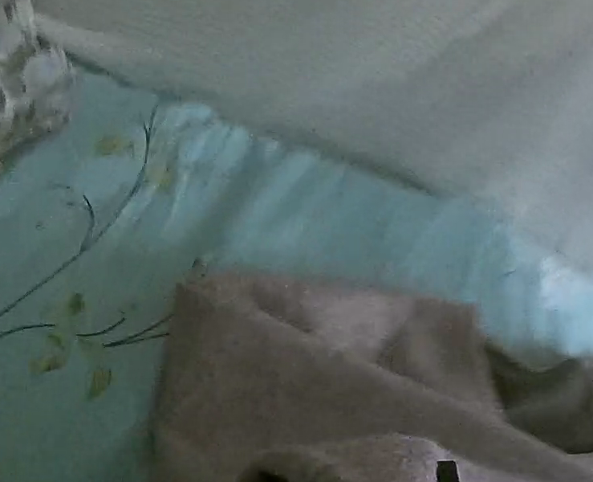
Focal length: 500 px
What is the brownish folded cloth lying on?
A blue-green floral fabric
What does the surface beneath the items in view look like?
It is a blue-green fabric printed with dark curling stems and yellowish leaves.
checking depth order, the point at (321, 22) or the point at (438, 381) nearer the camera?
point at (438, 381)
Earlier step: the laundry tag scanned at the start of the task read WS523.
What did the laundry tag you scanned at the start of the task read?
The laundry tag read WS523.
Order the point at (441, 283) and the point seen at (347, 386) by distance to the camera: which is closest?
point seen at (347, 386)
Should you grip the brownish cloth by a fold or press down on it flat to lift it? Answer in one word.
Fold
